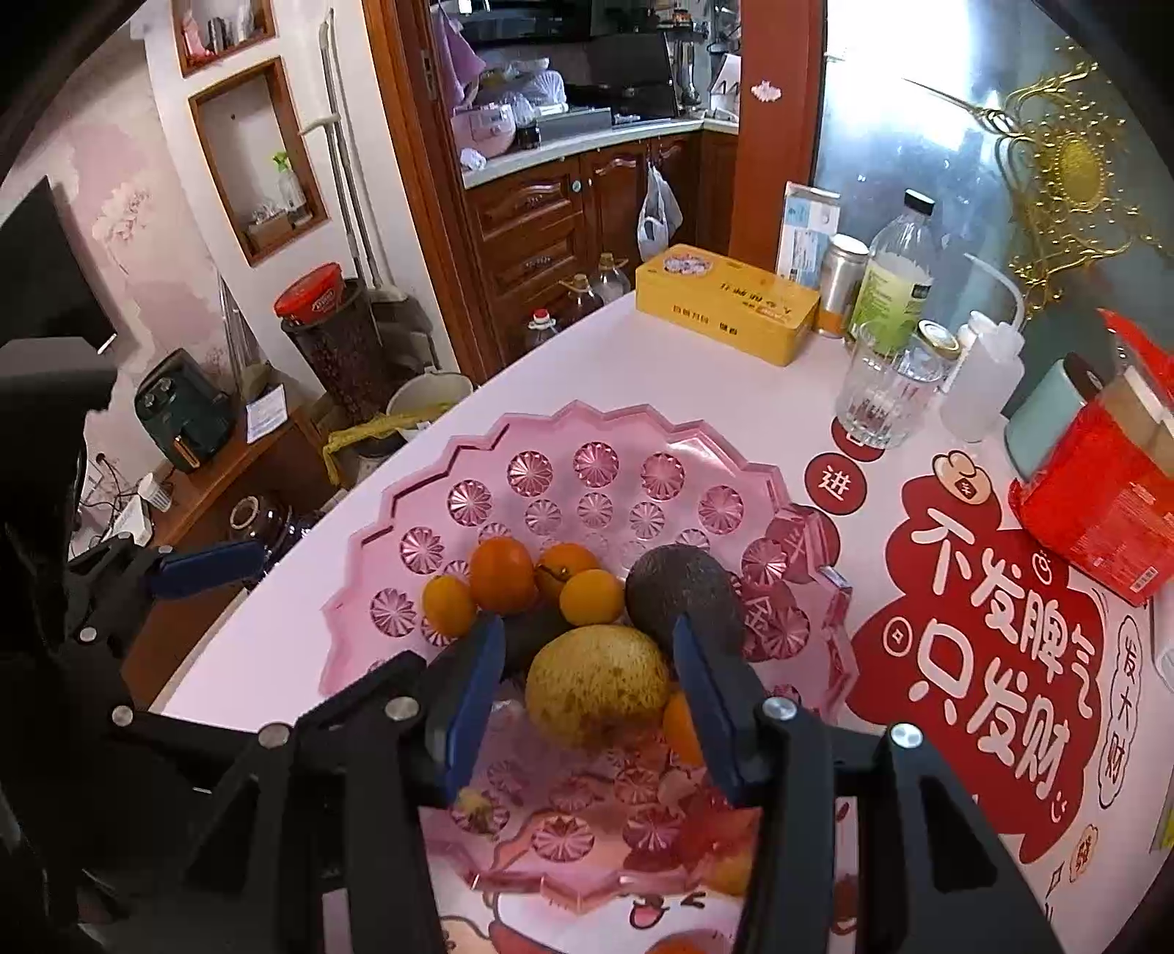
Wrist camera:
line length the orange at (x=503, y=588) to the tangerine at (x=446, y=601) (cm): 3
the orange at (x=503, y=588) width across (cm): 4
